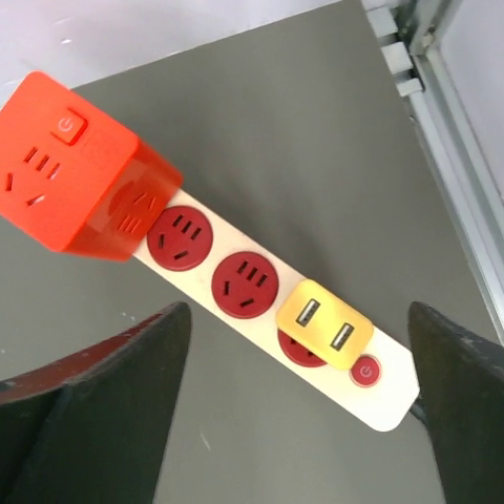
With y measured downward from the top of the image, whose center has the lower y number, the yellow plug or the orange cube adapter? the orange cube adapter
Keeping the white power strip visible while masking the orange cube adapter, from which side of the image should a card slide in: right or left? left
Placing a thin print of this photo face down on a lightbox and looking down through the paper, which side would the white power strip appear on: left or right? left
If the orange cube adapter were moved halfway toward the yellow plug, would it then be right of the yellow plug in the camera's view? no
